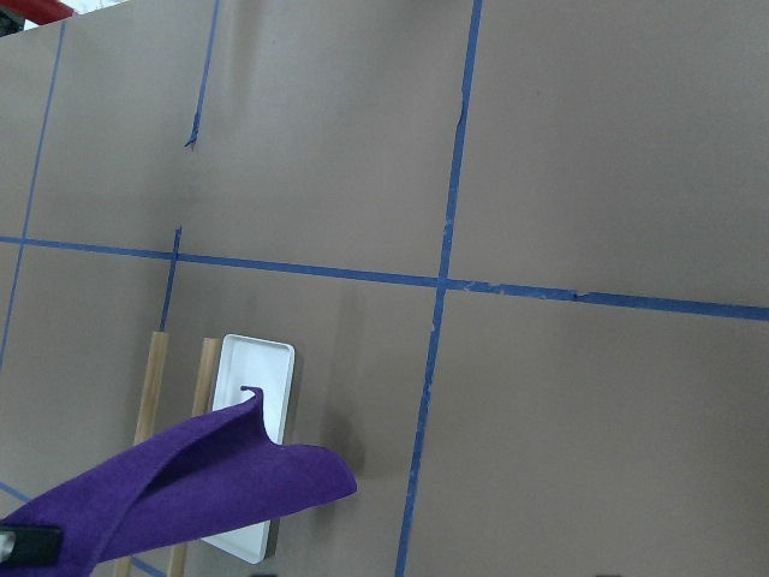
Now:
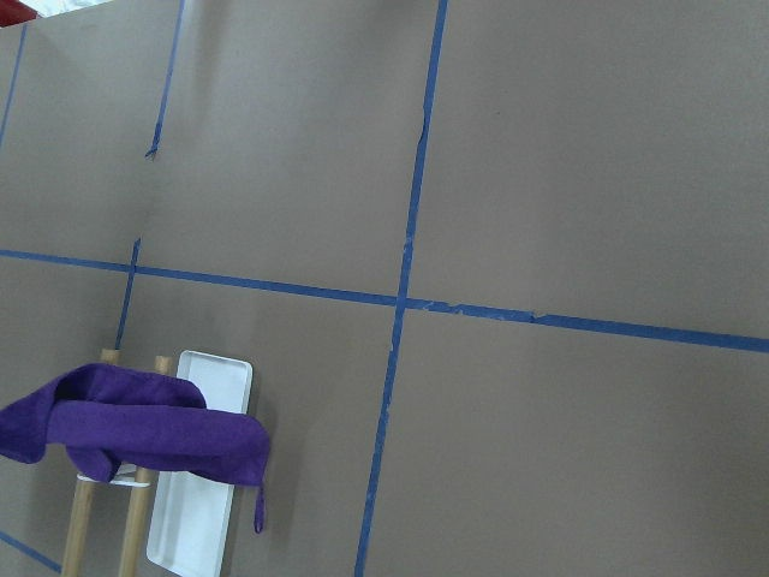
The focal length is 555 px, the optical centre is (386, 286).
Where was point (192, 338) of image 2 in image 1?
[236, 322]
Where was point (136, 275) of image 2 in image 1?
[178, 263]
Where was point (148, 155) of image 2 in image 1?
[187, 145]
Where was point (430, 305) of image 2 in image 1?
[471, 286]
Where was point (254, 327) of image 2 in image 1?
[295, 310]
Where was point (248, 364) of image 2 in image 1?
[290, 346]
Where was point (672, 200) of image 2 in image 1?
[716, 176]
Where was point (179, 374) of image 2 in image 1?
[223, 355]
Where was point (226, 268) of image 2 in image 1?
[267, 254]
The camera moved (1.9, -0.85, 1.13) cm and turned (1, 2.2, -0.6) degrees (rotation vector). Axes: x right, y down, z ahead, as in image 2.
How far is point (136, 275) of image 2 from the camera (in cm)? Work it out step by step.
In image 1: (178, 263)
Lens distortion: small
Without the rotation = (178, 263) rotated by (-1, -2.2, 0.6) degrees = (154, 270)
Parallax in x = 154 − 136 = 18 px
Pixels from centre = 154 − 386 = -232 px
Depth = (focal length × move right − pixels from centre × move ahead) / parallax = (555 × 1.9 − (-232) × 1.13) / 18 = (1054.5 − (-262.16)) / 18 = 1316.66 / 18 = 73.1 cm
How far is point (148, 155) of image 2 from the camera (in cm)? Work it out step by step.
In image 1: (187, 145)
Lens distortion: small
Without the rotation = (187, 145) rotated by (-1, -2.2, 0.6) degrees = (165, 151)
Parallax in x = 165 − 148 = 17 px
Pixels from centre = 165 − 386 = -221 px
Depth = (focal length × move right − pixels from centre × move ahead) / parallax = (555 × 1.9 − (-221) × 1.13) / 17 = (1054.5 − (-249.73)) / 17 = 1304.23 / 17 = 76.7 cm
